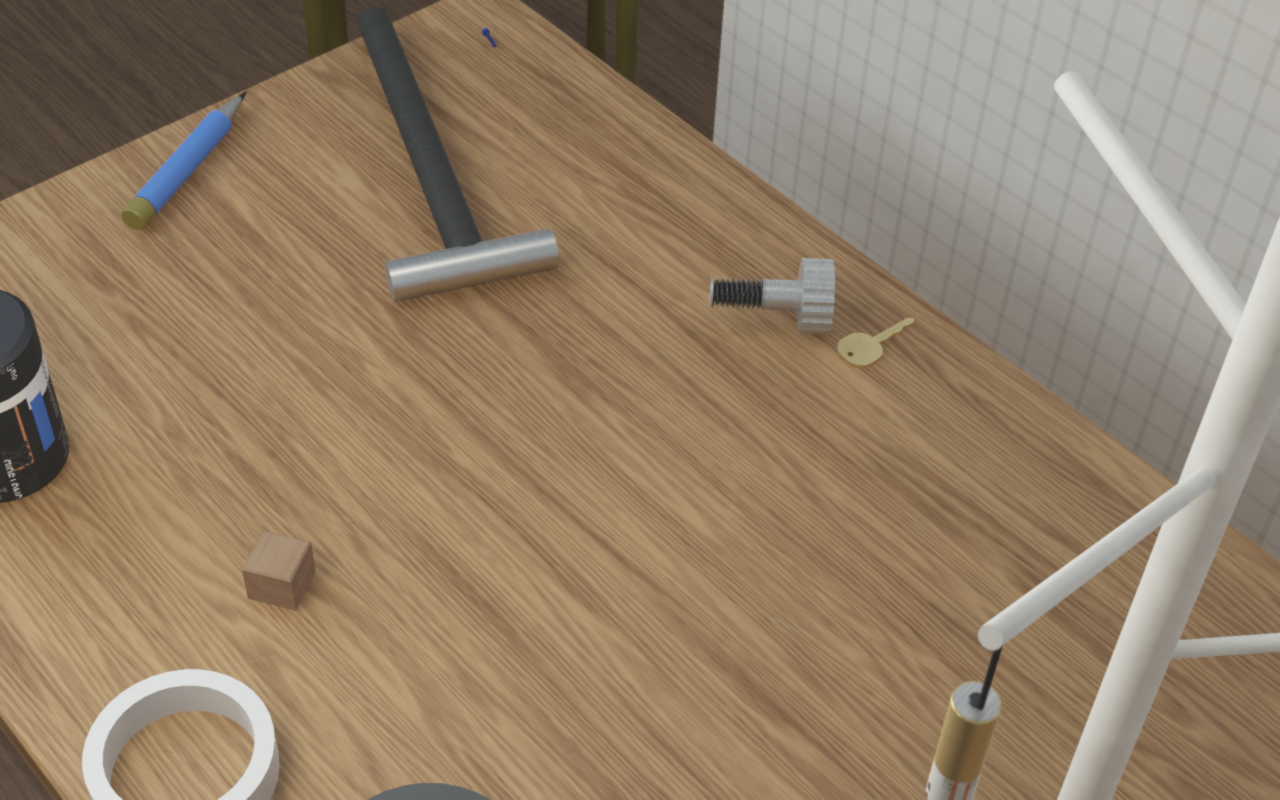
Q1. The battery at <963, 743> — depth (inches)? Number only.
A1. 21

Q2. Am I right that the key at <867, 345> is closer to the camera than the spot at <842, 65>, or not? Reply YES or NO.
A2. YES

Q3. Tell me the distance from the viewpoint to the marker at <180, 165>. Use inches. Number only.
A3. 50

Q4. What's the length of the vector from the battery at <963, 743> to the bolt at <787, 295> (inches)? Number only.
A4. 26

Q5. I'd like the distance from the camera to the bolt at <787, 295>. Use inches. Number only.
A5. 46

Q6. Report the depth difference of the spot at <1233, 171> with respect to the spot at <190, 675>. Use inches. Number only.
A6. 14

